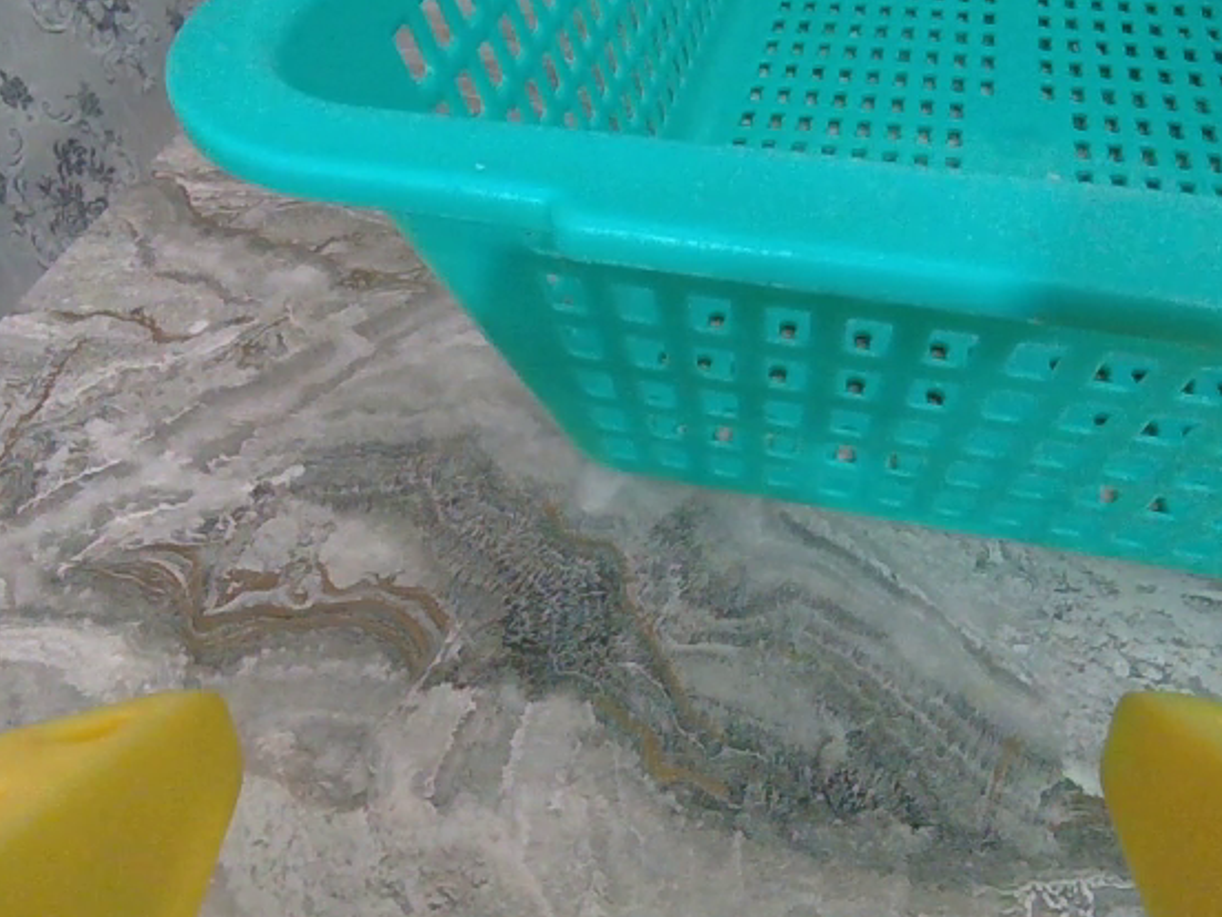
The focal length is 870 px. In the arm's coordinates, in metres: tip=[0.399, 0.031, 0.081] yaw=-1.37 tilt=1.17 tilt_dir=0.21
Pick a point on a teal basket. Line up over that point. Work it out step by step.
Teal basket: at (906, 202)
Spot straight below the gripper: (684, 890)
Gap right in the image ~ 0.024 m
Gap up in the image ~ 0.033 m
Image right, in the arm's axes = (cos(yaw), sin(yaw)) = (cos(-1.37), sin(-1.37)) = (0.199, -0.980)
Image up, in the arm's axes = (-sin(yaw), cos(yaw)) = (0.980, 0.199)
Move = gap right * image right + gap up * image up = 0.024 * (0.199, -0.980) + 0.033 * (0.980, 0.199) = (0.037, -0.017) m
New position = tip + move = (0.399, 0.031) + (0.037, -0.017) = (0.436, 0.014) m
Length of the move = sqrt(0.037**2 + (-0.017)**2) = 0.041 m
Already lined up (within 0.02 m)? 0.041 >= 0.02, so no
